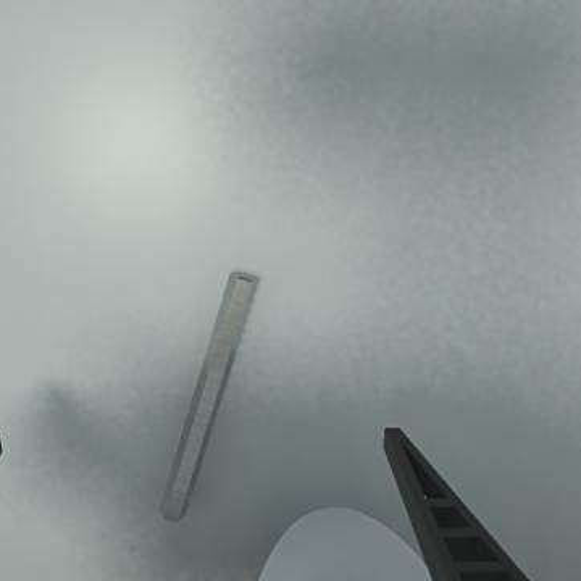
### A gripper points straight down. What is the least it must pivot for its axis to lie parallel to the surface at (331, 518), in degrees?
20

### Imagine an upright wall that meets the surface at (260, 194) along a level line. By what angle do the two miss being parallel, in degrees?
90

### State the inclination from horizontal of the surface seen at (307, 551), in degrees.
81

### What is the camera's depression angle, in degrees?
74

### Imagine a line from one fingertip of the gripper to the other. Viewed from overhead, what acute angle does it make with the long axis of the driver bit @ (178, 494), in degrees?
73

